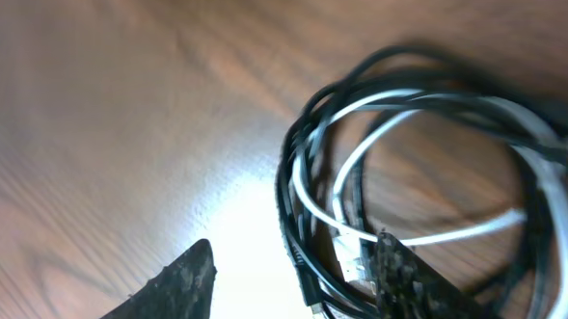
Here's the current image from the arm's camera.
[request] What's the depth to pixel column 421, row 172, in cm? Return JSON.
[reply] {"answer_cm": 15.9}
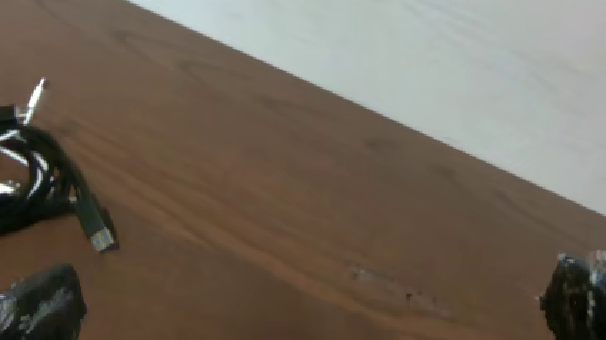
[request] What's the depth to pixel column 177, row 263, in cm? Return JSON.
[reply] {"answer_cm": 31.1}
